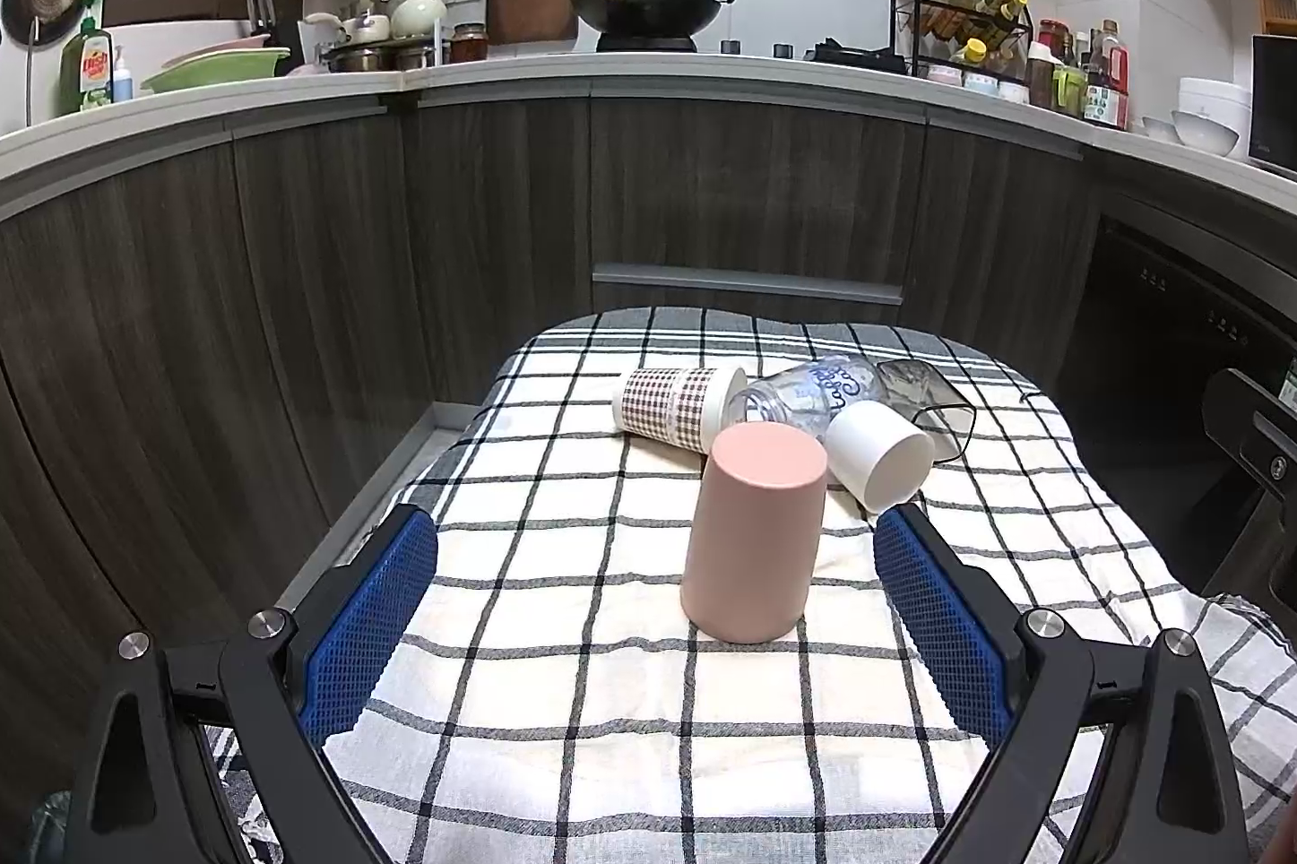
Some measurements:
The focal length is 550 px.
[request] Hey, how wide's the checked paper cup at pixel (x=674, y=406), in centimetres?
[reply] 6.2 centimetres
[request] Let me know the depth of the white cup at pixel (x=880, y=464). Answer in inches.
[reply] 13.3 inches
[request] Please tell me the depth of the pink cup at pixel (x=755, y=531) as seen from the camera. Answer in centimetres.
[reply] 23.7 centimetres
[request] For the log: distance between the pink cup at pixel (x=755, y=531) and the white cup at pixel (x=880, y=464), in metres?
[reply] 0.144 metres
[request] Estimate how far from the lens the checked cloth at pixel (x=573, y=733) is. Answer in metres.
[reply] 0.210 metres
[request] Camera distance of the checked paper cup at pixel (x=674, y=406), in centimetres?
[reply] 40.0 centimetres
